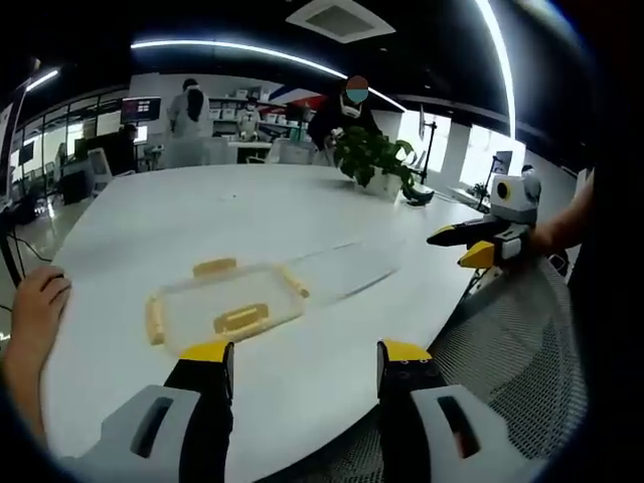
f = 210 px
range to the yellow latches seen at (242, 319) - 193mm
camera range to the white table seen at (302, 211) - 560mm
depth reading for the spot at (457, 191) - 3061mm
